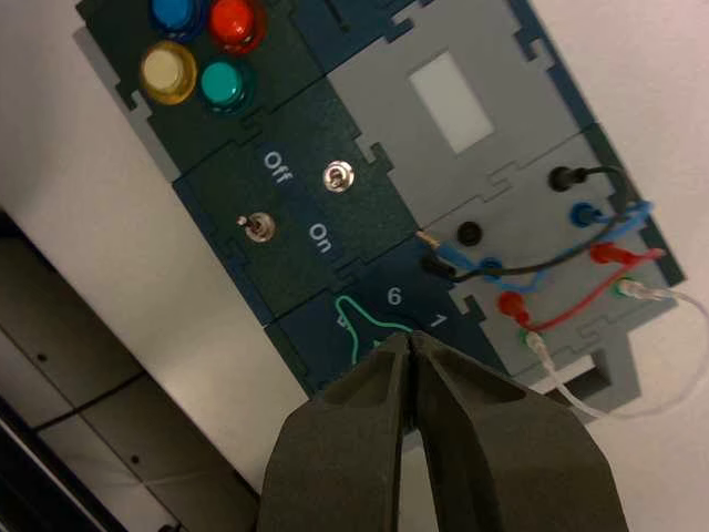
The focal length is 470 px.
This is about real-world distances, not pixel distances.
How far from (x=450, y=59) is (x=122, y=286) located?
306 millimetres

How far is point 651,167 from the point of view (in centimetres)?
31.8

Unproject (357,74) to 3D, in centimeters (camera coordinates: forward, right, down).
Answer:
(25.5, 0.2, -10.4)

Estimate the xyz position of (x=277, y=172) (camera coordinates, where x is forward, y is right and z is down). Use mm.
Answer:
(269, -43, -53)

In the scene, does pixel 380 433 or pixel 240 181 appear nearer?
pixel 380 433

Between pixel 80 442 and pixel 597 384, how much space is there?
1.647ft

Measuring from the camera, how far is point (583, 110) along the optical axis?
23.9 cm

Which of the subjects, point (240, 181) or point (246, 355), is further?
point (246, 355)

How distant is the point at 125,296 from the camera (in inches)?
15.44

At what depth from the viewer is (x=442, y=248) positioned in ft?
0.824

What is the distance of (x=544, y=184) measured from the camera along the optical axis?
24.8cm

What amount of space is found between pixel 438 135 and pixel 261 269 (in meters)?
0.126

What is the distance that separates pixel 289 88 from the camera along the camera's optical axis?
0.857 feet

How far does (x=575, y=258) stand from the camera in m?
0.251

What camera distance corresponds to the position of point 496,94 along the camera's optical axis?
0.245 meters

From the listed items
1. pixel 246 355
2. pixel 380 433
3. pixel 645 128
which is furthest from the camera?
pixel 246 355

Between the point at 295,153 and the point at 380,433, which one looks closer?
the point at 380,433

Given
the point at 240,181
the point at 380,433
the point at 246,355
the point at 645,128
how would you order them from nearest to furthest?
the point at 380,433
the point at 240,181
the point at 645,128
the point at 246,355

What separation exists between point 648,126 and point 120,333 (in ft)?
1.424

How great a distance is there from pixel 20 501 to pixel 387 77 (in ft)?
1.353

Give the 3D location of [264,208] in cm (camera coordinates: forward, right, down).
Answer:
(27.4, -5.1, -3.3)

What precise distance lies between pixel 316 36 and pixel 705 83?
0.266 meters

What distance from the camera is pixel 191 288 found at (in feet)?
1.253
